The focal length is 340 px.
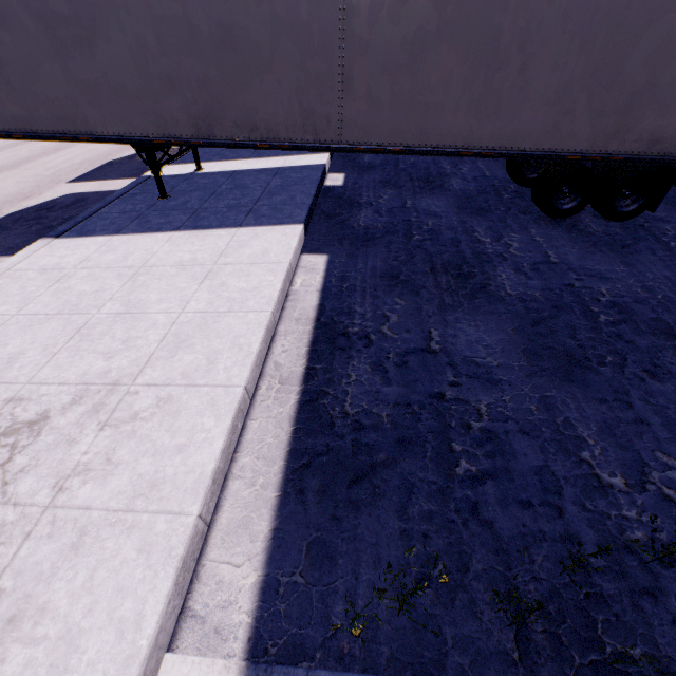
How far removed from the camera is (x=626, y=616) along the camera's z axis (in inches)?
97.1

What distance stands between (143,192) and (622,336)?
34.1ft

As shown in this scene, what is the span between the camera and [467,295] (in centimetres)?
547

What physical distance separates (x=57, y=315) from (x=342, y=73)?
20.1 feet

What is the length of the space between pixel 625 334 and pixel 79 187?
1397 cm

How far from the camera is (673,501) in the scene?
3062 millimetres

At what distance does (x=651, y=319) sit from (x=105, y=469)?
277 inches

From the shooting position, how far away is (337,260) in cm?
634

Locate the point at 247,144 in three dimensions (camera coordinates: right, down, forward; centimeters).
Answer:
(-186, -400, 697)

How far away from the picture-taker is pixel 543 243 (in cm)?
676

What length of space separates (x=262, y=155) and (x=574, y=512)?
11.3m

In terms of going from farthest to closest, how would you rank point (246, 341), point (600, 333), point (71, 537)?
point (600, 333)
point (246, 341)
point (71, 537)

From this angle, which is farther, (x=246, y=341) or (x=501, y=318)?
(x=501, y=318)

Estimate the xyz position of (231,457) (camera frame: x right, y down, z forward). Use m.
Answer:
(-1.07, 1.21, 3.42)

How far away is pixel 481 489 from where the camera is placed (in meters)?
3.16

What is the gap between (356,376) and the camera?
4.20 metres

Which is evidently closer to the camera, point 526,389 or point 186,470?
point 186,470

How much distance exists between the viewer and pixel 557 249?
656 centimetres

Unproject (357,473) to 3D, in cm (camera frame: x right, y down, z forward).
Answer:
(19, 132, 328)

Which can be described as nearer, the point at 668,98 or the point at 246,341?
the point at 246,341

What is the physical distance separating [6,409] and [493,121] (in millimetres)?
8501

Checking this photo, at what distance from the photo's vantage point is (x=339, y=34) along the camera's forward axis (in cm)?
575

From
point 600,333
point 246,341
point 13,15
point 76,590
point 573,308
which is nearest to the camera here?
point 76,590
